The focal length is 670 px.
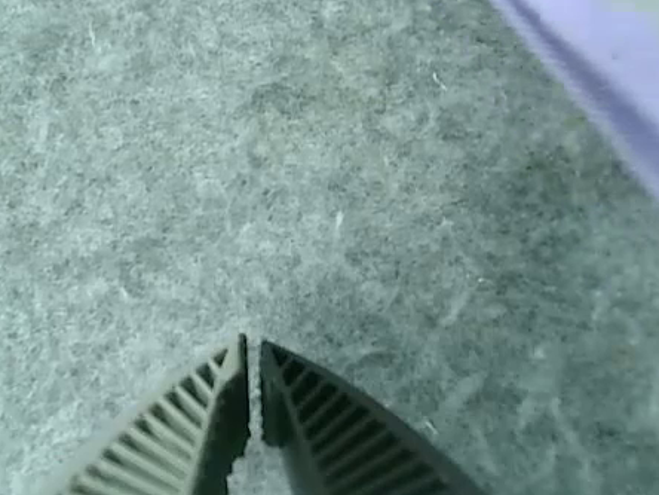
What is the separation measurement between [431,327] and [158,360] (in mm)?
64

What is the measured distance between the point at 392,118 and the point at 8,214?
0.101m

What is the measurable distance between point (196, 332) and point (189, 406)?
0.052 m

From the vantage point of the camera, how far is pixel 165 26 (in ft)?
0.589

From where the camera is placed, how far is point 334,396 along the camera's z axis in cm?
11.3

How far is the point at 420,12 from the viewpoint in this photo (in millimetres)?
174

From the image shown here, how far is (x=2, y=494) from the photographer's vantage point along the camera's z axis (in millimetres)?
151

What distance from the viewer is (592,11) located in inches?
6.70

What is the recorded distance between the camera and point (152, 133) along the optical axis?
17.2cm

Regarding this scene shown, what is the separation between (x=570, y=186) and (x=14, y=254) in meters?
0.137

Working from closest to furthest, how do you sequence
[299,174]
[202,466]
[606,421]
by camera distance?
[202,466]
[606,421]
[299,174]

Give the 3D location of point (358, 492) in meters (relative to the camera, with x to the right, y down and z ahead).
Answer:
(0.004, 0.033, 0.092)

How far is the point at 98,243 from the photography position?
0.542ft

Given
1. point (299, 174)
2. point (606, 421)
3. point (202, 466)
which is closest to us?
point (202, 466)

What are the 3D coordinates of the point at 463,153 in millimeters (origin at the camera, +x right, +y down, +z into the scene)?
(32, -23, 163)

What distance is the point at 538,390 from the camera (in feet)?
0.485

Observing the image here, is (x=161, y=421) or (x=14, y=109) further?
(x=14, y=109)

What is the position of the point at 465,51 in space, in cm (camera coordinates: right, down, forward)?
(3.4, -4.9, 17.0)

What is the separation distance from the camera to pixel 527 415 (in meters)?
0.146

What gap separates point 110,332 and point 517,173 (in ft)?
0.342

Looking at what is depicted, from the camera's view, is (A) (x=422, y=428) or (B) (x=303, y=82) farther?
(B) (x=303, y=82)
